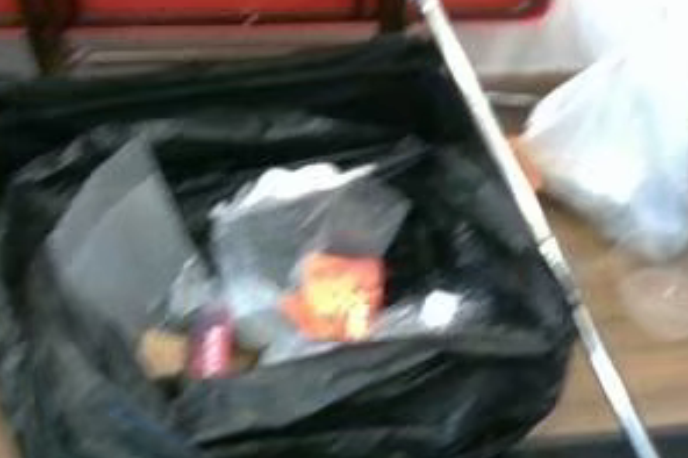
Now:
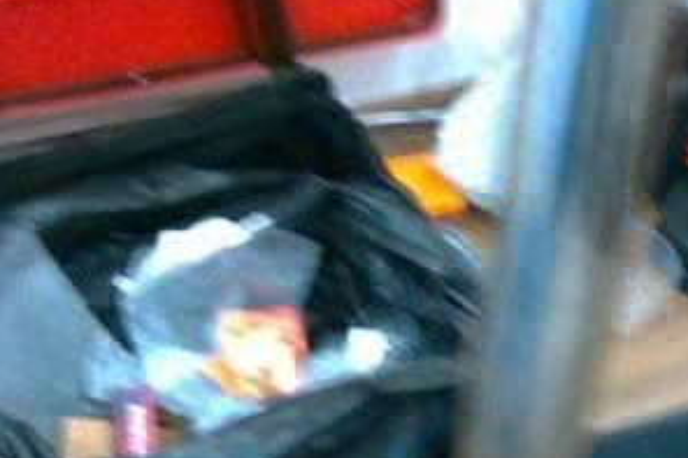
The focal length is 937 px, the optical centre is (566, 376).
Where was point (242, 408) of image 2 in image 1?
[312, 346]
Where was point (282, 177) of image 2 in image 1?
[383, 134]
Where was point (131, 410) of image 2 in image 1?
[209, 331]
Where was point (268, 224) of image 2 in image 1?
[364, 176]
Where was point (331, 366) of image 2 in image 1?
[403, 320]
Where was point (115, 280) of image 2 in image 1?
[214, 206]
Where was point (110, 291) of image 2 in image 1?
[208, 216]
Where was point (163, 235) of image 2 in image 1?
[267, 172]
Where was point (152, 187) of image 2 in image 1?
[261, 123]
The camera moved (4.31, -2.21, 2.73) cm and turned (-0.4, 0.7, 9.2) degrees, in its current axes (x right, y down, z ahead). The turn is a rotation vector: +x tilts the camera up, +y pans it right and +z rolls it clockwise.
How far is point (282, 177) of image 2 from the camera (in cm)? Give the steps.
Match in image 1: (383, 134)
Lens distortion: small
Corrected for the turn = (383, 134) rotated by (0.4, -0.7, -9.2) degrees = (334, 160)
Parallax in x = 334 - 282 = 52 px
Pixels from centre = 334 - 566 = -232 px
Depth = (focal length · move right - pixels from centre · move ahead) / parallax = (937 · 4.31 - (-232) · 2.73) / 52 = (4038.47 - (-633.36)) / 52 = 4671.83 / 52 = 89.8 cm
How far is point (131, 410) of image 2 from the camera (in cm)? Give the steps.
Match in image 1: (209, 331)
Lens distortion: small
Corrected for the turn = (209, 331) rotated by (0.4, -0.7, -9.2) degrees = (193, 383)
Parallax in x = 193 - 131 = 62 px
Pixels from centre = 193 - 566 = -373 px
Depth = (focal length · move right - pixels from centre · move ahead) / parallax = (937 · 4.31 - (-373) · 2.73) / 62 = (4038.47 - (-1018.29)) / 62 = 5056.76 / 62 = 81.6 cm
